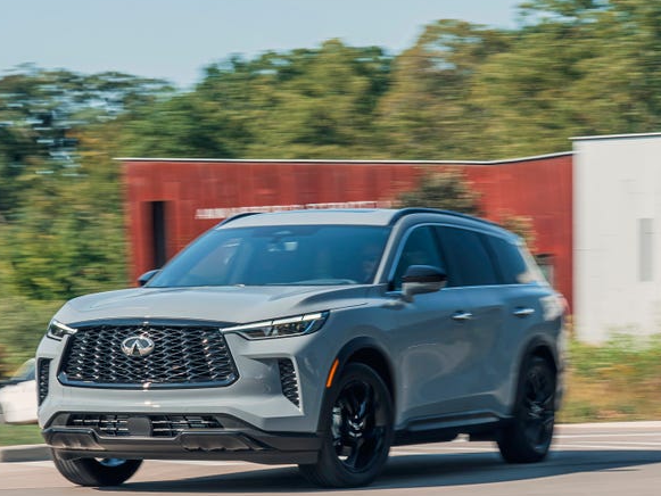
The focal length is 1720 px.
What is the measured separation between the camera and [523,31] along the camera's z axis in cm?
7284

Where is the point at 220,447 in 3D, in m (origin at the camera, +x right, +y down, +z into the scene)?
(-0.70, 1.26, 10.86)

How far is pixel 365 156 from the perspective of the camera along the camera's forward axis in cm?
7410

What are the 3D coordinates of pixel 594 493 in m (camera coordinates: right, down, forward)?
(1.78, 1.66, 11.60)

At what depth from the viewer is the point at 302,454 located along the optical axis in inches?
435

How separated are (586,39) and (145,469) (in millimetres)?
57300

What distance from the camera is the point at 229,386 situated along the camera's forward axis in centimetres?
1084

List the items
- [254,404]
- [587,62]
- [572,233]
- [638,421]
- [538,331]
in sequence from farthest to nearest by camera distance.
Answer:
[587,62], [572,233], [638,421], [538,331], [254,404]

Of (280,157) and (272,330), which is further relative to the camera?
(280,157)

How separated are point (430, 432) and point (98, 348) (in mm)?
2671

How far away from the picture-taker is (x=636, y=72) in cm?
6607

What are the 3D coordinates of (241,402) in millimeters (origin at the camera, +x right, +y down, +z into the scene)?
(-558, 970, 10796)

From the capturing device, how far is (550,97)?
67.4 meters

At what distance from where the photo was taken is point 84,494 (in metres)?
11.6

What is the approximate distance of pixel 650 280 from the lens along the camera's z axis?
39.1m

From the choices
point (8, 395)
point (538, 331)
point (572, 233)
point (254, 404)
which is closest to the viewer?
point (254, 404)

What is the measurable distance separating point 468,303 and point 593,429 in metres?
7.49

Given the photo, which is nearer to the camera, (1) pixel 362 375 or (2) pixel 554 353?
(1) pixel 362 375

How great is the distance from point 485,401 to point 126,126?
65.8 meters

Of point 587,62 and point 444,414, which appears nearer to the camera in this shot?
point 444,414

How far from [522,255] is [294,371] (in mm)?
4268

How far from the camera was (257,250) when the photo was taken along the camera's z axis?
12422mm

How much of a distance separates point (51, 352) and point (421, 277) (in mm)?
2619
